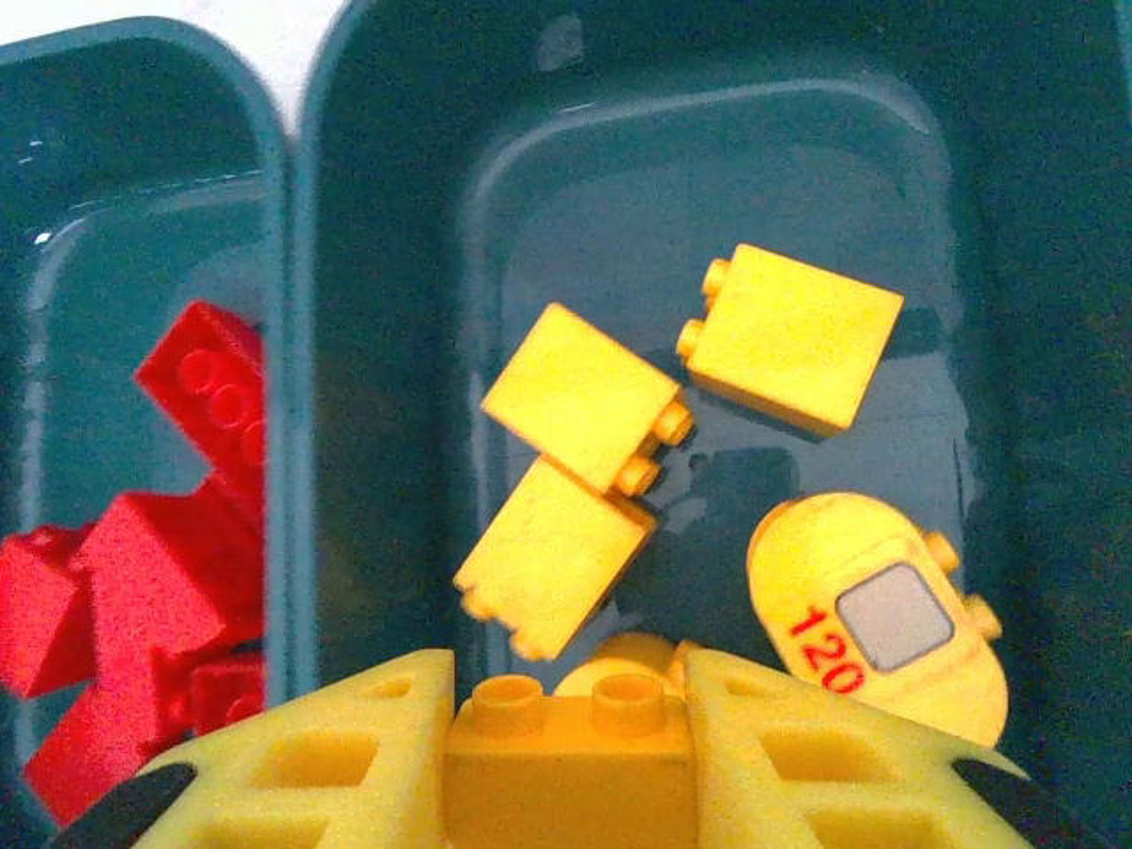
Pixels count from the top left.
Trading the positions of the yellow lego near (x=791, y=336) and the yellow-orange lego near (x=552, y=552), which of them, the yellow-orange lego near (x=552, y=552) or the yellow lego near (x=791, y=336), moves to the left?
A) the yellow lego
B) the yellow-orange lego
A

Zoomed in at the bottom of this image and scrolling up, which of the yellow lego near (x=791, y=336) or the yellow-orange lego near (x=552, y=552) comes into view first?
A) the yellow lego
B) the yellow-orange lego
B

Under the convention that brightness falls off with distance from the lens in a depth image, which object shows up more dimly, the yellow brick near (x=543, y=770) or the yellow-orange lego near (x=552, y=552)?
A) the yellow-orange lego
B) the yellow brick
A

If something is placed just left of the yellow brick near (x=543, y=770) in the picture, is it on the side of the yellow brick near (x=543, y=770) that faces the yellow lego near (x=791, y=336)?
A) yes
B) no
B

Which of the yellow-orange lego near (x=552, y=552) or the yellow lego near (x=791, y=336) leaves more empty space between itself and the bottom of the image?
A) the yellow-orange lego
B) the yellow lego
B

